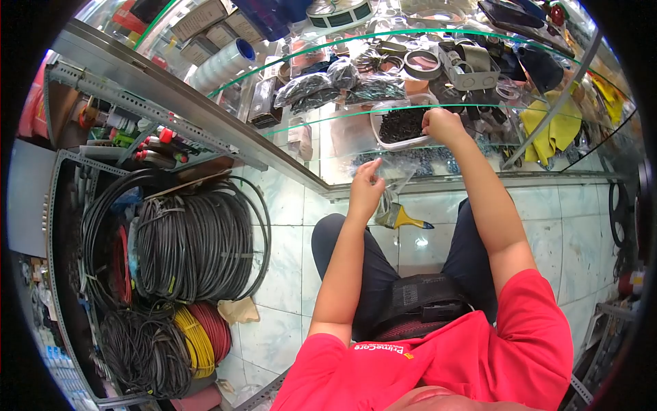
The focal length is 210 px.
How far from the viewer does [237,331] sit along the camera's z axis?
994 millimetres

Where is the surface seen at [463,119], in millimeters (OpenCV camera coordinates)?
(424, -295, 534)

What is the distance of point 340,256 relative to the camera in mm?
384

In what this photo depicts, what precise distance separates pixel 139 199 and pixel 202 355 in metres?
0.94

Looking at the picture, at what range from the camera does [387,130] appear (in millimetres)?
480

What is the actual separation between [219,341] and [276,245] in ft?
2.26

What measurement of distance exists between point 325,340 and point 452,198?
69.1cm

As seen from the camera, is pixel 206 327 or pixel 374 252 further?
pixel 206 327

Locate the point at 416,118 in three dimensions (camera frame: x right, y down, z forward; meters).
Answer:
(0.207, -0.226, 0.450)

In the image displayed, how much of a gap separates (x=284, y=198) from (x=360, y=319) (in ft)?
2.35

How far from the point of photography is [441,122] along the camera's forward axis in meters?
0.33

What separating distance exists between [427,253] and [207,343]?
3.765 feet

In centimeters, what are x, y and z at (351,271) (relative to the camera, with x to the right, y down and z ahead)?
(3.5, 11.0, 37.4)

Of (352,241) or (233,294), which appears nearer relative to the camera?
(352,241)

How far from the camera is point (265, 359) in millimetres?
915

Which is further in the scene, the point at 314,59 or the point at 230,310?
the point at 230,310

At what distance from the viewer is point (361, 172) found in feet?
1.37

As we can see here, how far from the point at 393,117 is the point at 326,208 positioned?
51.1cm

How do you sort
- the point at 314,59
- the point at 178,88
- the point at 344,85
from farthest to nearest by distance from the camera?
1. the point at 314,59
2. the point at 344,85
3. the point at 178,88

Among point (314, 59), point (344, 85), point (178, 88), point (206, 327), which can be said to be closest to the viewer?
point (178, 88)

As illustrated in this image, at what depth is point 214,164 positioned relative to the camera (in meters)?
1.09

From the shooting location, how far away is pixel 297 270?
2.987 ft

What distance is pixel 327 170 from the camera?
0.76 meters
